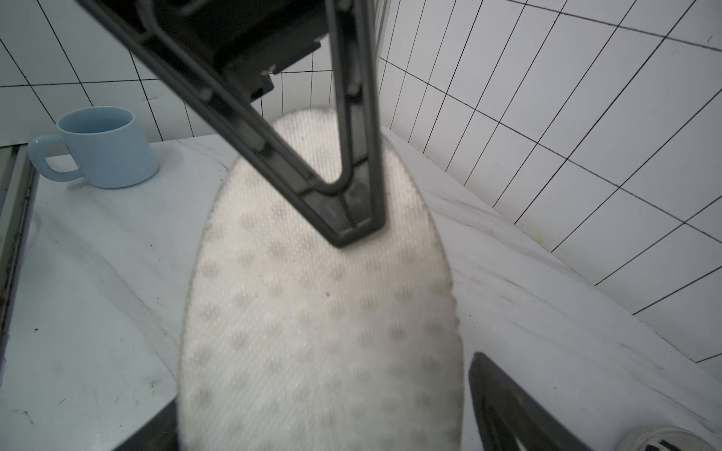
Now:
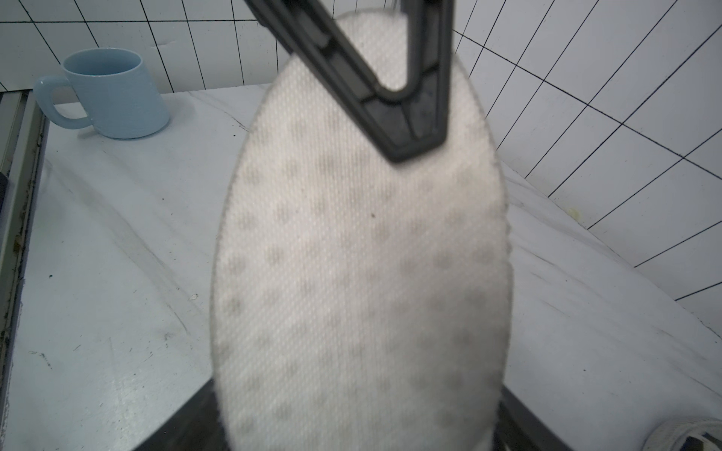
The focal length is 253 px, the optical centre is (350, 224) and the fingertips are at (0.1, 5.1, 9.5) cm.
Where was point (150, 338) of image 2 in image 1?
[137, 386]
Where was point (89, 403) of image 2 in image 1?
out of view
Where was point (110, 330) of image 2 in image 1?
[95, 381]
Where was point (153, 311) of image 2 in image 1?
[140, 359]
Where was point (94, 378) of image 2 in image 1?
[77, 434]
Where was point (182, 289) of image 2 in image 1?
[169, 334]
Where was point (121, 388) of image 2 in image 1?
[106, 441]
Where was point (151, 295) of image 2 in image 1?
[138, 343]
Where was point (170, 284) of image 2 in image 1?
[158, 330]
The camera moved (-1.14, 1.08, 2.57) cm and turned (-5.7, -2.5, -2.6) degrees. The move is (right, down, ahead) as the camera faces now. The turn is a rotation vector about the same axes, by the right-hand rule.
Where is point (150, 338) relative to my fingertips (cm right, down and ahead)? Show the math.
Match in image 1: (137, 386)
Lens distortion: small, but non-square pixels can throw off triangulation
Estimated depth ~ 23.3 cm
Right of the camera ~ -18.4 cm
Down from the camera ~ 9.7 cm
Offset = (right, down, depth) - fingertips = (-18.4, 9.7, 23.3) - (0.1, 5.1, 9.5) = (-18.5, 4.6, 13.8) cm
Would the fingertips close on that exact spot? no
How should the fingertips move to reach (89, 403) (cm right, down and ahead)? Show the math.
Match in image 1: out of view, so can't triangulate
Estimated depth ~ 19.9 cm
Right of the camera ~ -20.6 cm
Down from the camera ~ 13.2 cm
Offset = (right, down, depth) - fingertips = (-20.6, 13.2, 19.9) - (0.1, 5.1, 9.5) = (-20.7, 8.1, 10.4) cm
Would the fingertips close on that exact spot? no
